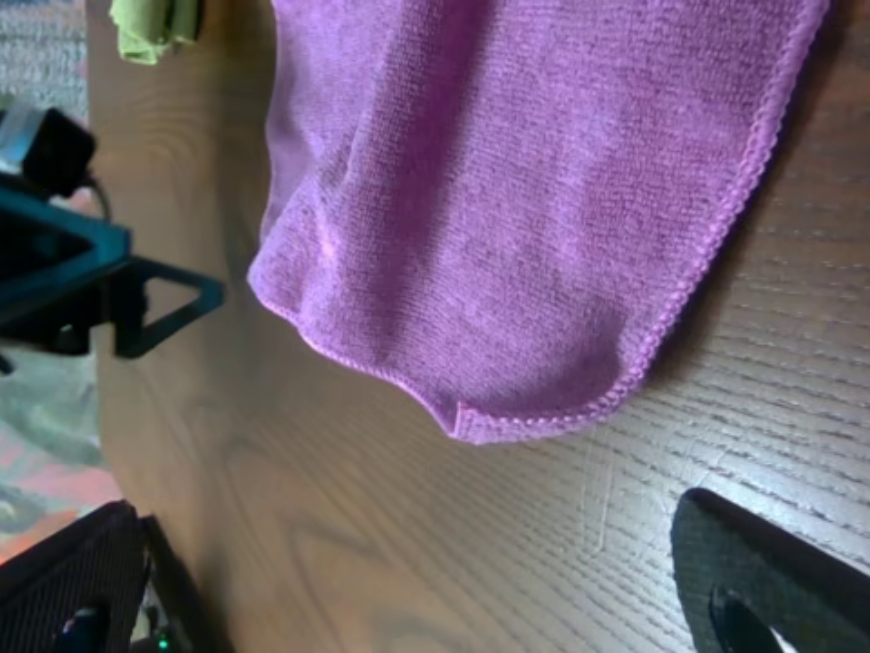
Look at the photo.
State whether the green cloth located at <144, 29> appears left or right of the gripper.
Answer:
Left
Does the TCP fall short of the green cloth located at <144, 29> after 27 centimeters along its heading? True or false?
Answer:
True
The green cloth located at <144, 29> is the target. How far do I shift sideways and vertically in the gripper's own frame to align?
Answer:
17.4 centimeters left, then 8.9 centimeters up
